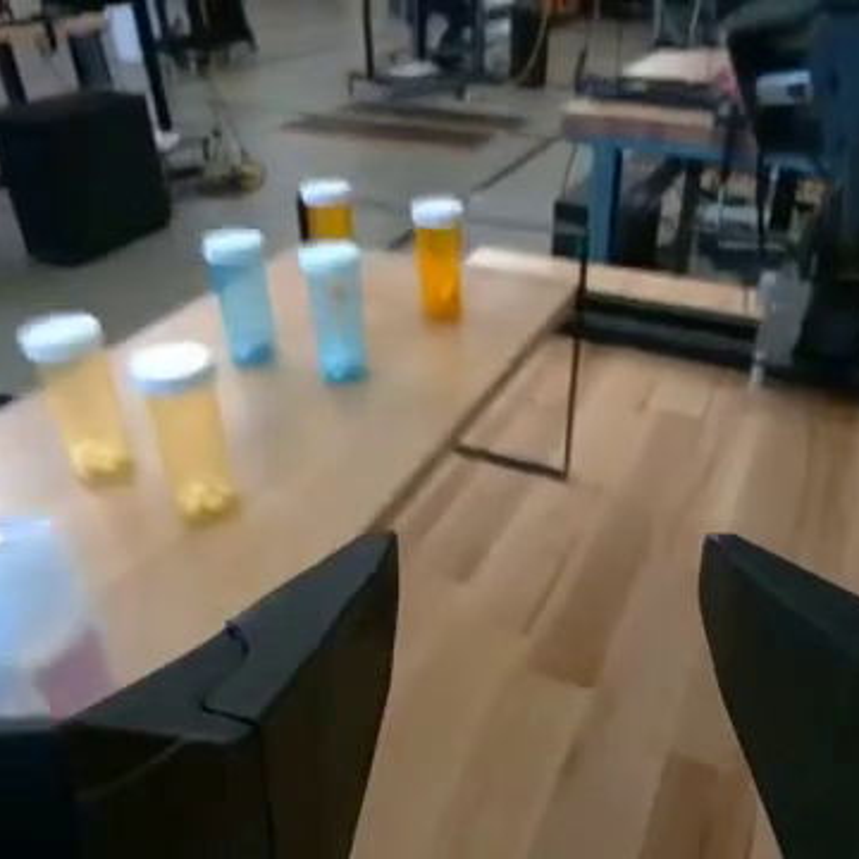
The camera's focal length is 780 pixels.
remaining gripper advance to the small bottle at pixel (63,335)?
17.7 centimeters
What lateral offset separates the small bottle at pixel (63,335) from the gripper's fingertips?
left by 16.7 centimeters
